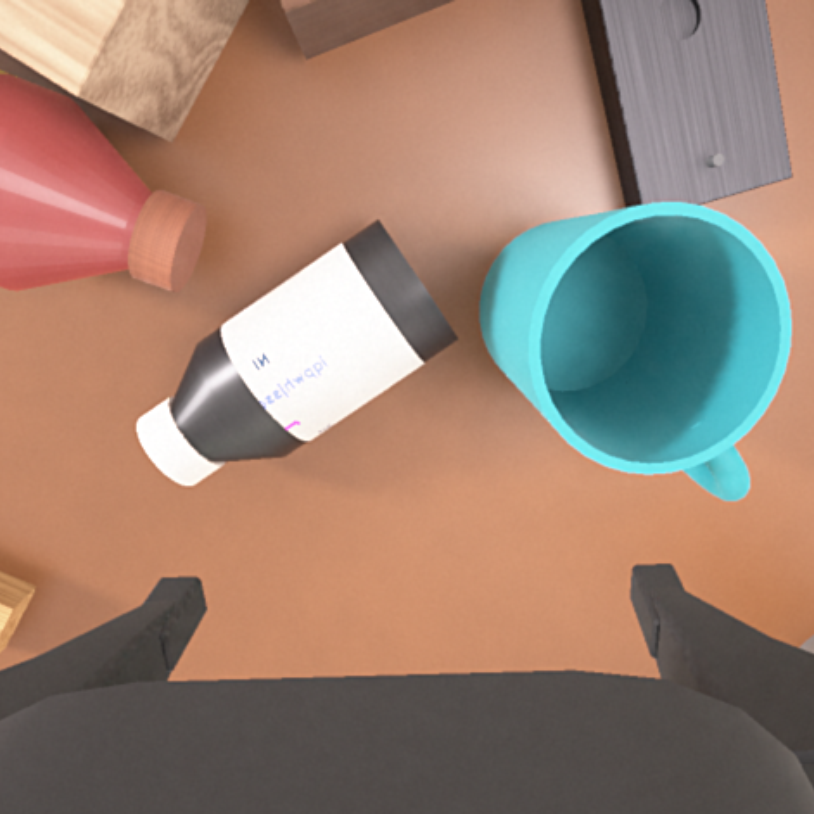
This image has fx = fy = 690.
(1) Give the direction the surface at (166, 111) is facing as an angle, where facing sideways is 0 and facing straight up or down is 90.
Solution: 0 deg
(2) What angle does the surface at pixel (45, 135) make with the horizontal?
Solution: 51 deg
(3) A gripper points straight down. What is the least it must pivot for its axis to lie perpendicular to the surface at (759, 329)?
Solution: 90 deg
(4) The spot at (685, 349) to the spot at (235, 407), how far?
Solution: 6.0 in
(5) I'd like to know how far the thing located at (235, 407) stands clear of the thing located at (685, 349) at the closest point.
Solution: 0.4 in
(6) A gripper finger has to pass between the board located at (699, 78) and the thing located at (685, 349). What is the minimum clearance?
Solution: 0.3 in
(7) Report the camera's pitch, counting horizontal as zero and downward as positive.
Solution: 77 deg
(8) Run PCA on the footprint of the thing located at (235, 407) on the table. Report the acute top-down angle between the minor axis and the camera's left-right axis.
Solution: 60 deg
